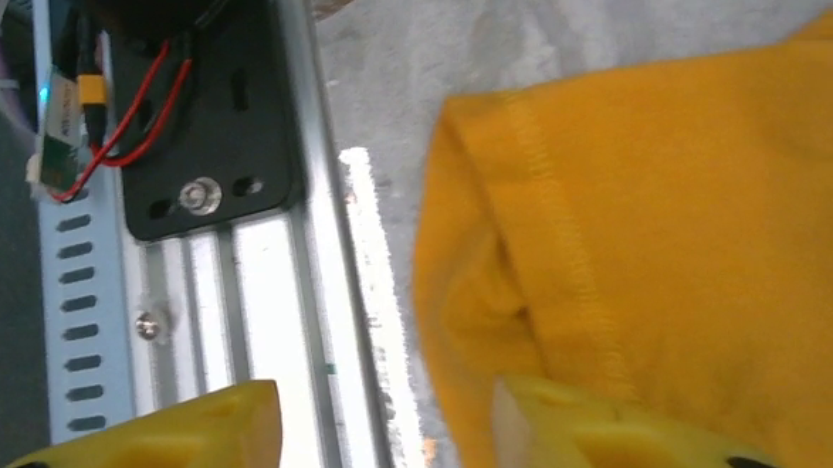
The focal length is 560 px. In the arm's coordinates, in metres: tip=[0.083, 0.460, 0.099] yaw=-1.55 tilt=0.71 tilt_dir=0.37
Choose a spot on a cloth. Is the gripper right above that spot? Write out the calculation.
Cloth: pixel (626, 234)
Spot straight below the gripper: (459, 363)
Offset right in the picture: about 0.050 m
Offset up in the picture: about 0.035 m
Picture right, in the arm's axes = (cos(yaw), sin(yaw)) = (cos(-1.55), sin(-1.55)) = (0.021, -1.000)
Picture up, in the arm's axes = (-sin(yaw), cos(yaw)) = (1.000, 0.021)
Move = offset right * picture right + offset up * picture up = 0.050 * (0.021, -1.000) + 0.035 * (1.000, 0.021) = (0.036, -0.049) m
New position = tip + move = (0.083, 0.460) + (0.036, -0.049) = (0.119, 0.411) m
Length of the move = sqrt(0.036^2 + (-0.049)^2) = 0.061 m
Lined up (within 0.02 m)? 0.061 >= 0.02, so no
